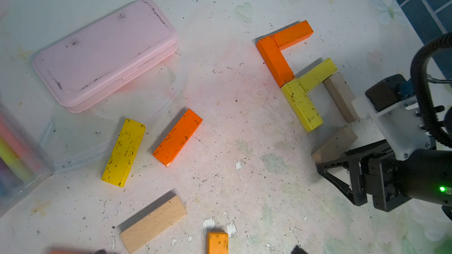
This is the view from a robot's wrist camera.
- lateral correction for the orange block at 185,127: Left.
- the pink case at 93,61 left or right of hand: Left.
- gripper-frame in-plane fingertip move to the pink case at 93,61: Left 5.8 in; up 2.8 in.
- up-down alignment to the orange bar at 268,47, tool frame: Up 3.4 in.
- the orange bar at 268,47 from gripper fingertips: 13.6 in.
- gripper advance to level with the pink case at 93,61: 8.7 in.
